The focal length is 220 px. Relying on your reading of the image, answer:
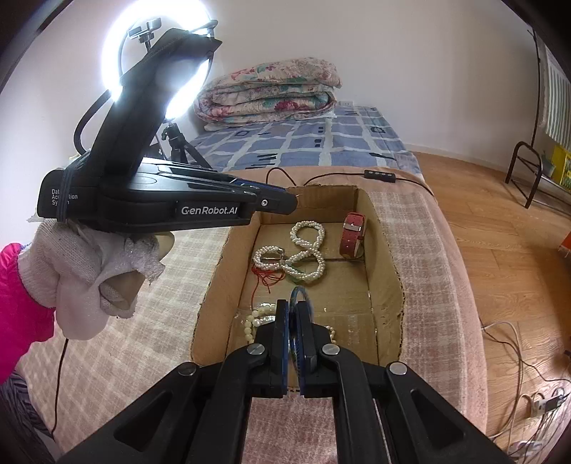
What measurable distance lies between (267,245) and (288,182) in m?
0.186

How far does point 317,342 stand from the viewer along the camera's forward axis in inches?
3.33

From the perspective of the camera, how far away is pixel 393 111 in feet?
3.786

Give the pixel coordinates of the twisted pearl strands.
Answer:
(319,258)

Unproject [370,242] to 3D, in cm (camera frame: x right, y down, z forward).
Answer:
(10.2, -0.7, 25.5)

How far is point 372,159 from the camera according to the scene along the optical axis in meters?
0.530

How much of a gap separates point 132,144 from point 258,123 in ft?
3.474

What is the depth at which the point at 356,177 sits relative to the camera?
430 millimetres

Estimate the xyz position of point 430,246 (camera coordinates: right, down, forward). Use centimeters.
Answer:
(20.5, -0.3, 26.6)

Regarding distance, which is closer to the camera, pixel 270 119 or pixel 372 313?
pixel 372 313

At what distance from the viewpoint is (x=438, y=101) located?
97.7cm

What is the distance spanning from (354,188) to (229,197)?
24.3cm

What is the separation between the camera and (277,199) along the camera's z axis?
163mm

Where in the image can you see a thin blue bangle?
(299, 297)

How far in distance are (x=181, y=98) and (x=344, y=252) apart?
13.41 inches

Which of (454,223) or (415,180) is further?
(454,223)

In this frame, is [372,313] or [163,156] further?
[163,156]

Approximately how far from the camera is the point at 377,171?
449 mm

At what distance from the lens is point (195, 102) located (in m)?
0.886
